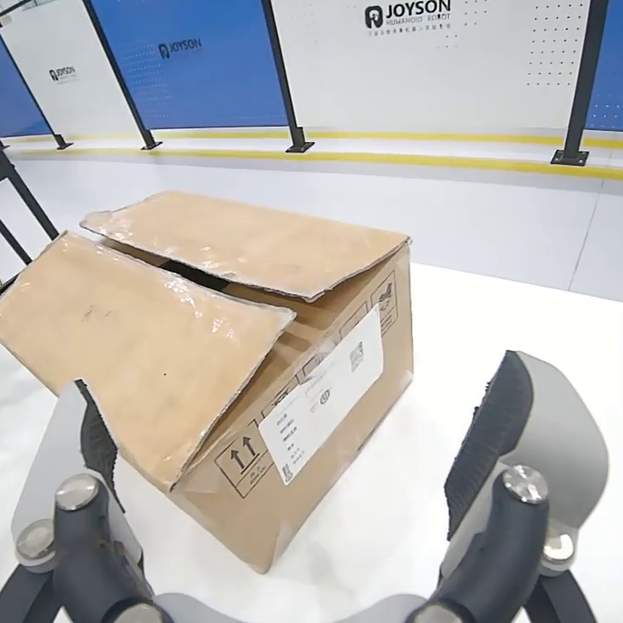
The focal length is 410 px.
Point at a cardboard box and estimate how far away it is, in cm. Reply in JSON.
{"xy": [241, 348], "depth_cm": 24.1}
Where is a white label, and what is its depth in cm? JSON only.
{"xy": [306, 417], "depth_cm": 28.3}
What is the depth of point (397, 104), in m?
2.167
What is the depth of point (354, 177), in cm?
209.6
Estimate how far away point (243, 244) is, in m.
0.331
